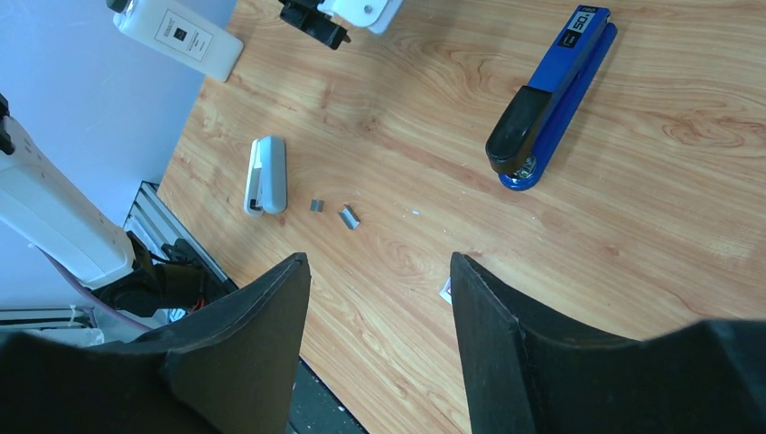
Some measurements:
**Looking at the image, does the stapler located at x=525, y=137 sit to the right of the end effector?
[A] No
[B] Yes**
[B] Yes

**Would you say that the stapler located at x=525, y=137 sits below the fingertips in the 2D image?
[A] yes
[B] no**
[B] no

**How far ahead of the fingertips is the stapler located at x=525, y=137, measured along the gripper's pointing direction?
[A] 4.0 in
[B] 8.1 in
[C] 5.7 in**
[C] 5.7 in

